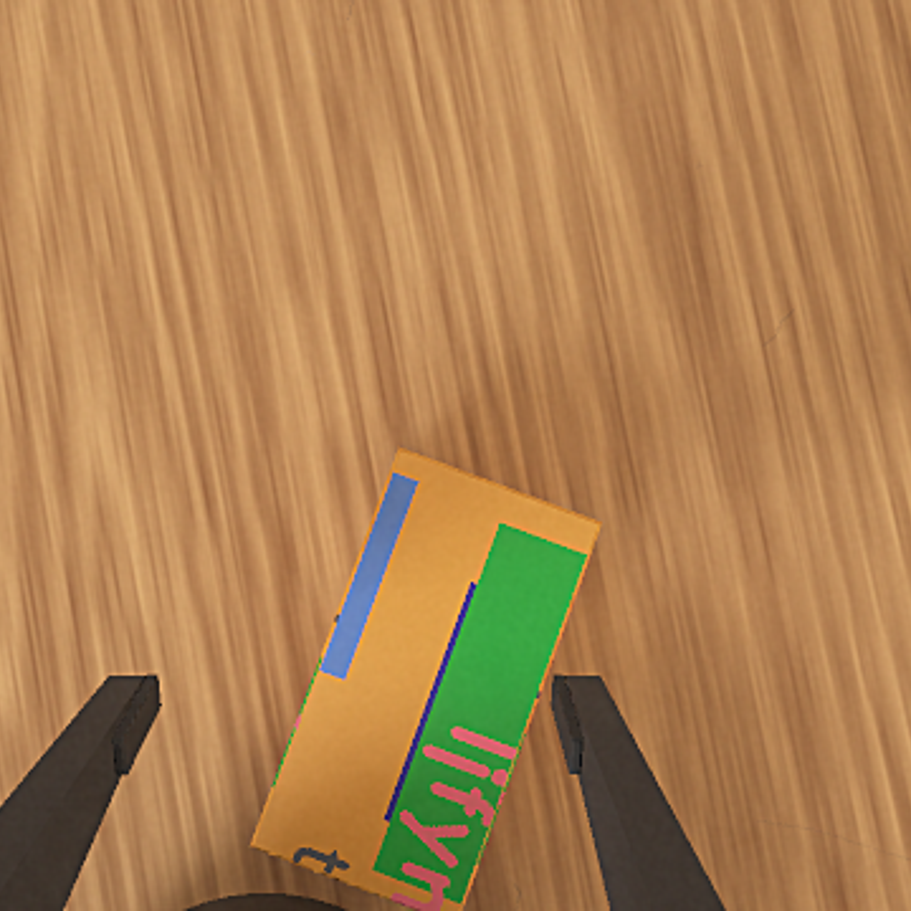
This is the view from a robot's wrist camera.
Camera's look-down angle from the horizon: 87°
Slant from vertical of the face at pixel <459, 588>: 90°
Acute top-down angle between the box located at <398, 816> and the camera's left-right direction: 70°
